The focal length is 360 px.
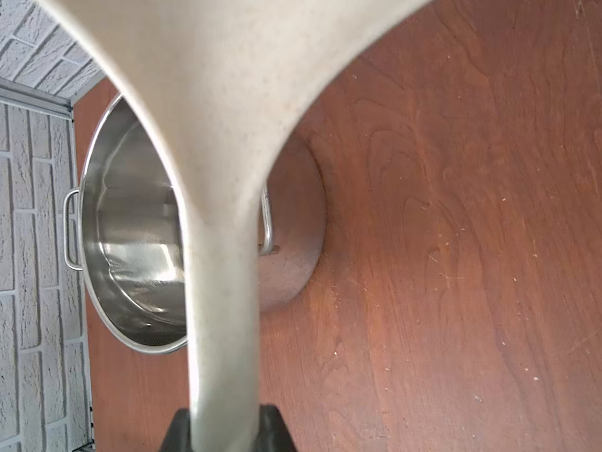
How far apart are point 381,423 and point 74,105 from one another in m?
0.82

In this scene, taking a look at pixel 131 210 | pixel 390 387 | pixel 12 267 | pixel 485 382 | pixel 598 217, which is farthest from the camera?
pixel 12 267

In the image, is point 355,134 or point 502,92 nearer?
point 502,92

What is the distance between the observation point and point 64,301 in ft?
2.33

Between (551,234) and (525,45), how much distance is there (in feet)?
0.49

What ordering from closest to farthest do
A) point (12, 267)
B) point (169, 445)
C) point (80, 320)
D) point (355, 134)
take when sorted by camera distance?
point (169, 445)
point (355, 134)
point (12, 267)
point (80, 320)

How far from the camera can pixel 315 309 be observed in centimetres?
42.8

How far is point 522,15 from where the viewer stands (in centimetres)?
35.1

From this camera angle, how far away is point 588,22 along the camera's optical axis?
13.07 inches

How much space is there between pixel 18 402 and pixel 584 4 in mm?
945

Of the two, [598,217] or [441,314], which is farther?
[441,314]

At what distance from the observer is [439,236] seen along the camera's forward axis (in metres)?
0.37

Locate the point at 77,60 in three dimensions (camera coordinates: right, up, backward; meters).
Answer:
(-0.456, 0.315, -0.654)

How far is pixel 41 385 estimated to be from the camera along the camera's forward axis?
0.64 metres

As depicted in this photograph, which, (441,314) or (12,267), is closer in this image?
(441,314)

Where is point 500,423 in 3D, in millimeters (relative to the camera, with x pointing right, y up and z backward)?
(163, -157, -347)

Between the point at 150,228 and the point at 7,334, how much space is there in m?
0.43

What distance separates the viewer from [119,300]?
401 mm

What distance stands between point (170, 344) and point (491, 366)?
28.3 cm

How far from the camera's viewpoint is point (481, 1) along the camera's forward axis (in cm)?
36.6

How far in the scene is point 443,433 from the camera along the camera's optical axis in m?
0.37

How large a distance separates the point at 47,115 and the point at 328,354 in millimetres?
801

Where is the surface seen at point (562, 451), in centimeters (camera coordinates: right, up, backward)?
(19.7, -16.4, -32.9)
